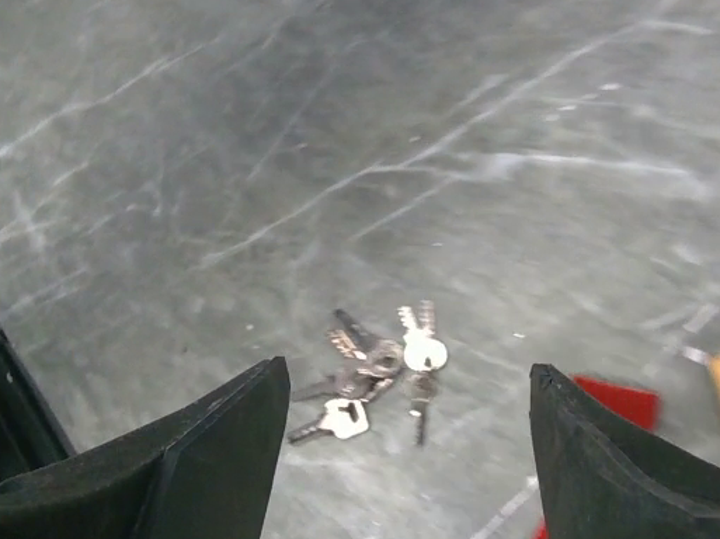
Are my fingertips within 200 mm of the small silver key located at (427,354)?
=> yes
